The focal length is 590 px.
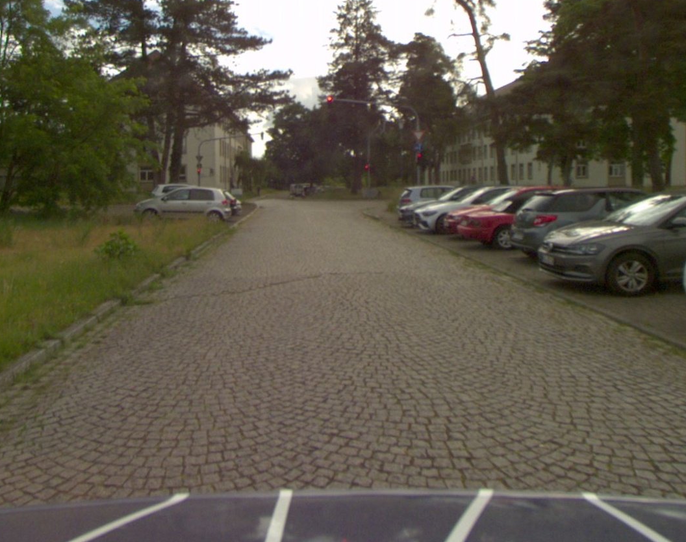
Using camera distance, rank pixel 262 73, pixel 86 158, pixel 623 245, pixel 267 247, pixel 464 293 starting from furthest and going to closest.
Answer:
1. pixel 262 73
2. pixel 86 158
3. pixel 267 247
4. pixel 464 293
5. pixel 623 245

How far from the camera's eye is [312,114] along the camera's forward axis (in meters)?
76.6

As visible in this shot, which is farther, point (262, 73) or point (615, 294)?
point (262, 73)

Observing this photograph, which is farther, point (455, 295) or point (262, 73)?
point (262, 73)

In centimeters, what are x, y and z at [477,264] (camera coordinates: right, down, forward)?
(264, -20, 1244)

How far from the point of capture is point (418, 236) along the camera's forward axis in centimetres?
1829

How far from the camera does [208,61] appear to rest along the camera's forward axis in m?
43.8

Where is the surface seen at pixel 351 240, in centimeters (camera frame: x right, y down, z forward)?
(14, -90, 1660)

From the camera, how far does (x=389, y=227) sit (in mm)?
22086

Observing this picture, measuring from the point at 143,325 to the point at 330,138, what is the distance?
61.4 metres

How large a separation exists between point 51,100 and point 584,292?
723 inches

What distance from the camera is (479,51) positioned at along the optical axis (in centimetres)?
3891

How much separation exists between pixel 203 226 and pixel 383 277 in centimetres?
1090

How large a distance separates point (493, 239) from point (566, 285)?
546cm

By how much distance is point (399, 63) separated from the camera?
209 feet

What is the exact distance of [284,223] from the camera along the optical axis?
2482cm

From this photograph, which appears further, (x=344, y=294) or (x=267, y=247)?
(x=267, y=247)

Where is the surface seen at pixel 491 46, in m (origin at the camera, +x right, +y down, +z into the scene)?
(9.87, -15.26, 39.57)

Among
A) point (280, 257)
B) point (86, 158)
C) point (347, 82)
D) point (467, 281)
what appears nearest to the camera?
point (467, 281)

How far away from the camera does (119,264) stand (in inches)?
393

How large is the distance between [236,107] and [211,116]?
2.34 meters

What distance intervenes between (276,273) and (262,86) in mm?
33898

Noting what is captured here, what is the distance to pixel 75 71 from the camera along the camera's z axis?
19741 millimetres
